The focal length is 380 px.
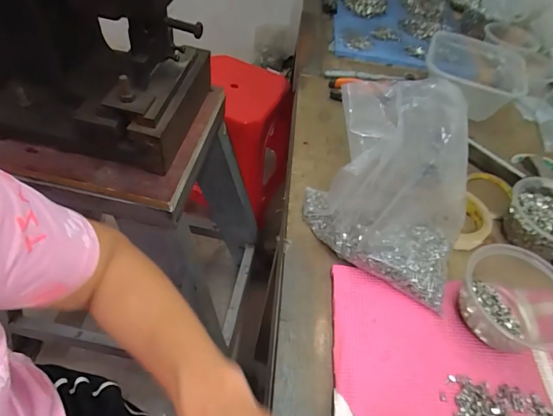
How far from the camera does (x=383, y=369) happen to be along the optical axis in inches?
15.17

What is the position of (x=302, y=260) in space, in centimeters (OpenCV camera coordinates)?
(3.2, 6.4, 46.8)

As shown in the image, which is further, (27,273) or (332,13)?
(332,13)

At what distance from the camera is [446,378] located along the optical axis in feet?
1.26

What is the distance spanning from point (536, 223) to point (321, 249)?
0.27m

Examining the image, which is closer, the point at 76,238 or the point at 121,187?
the point at 76,238

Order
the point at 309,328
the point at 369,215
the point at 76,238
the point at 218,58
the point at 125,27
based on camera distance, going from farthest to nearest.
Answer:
1. the point at 218,58
2. the point at 125,27
3. the point at 369,215
4. the point at 309,328
5. the point at 76,238

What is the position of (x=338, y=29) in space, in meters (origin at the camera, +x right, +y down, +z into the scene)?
(0.140, -0.401, 0.864)

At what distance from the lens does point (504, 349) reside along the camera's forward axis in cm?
40.7

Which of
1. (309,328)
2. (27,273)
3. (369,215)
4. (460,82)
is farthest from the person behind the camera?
(460,82)

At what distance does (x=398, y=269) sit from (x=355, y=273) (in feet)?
0.16

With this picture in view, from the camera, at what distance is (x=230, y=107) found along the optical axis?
46.20 inches

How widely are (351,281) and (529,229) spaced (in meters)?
0.25

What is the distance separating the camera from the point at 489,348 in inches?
16.07

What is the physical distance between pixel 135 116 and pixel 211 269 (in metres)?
0.81

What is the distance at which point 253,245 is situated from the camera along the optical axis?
3.593 feet

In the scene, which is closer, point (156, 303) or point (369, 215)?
point (156, 303)

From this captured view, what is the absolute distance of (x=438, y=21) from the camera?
0.89 meters

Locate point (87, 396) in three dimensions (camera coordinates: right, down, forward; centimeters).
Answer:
(-23.7, 23.6, 48.1)

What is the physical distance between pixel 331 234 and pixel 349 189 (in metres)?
0.06

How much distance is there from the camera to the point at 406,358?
39.4cm

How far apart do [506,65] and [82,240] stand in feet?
2.47

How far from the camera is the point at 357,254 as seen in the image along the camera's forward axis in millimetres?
440
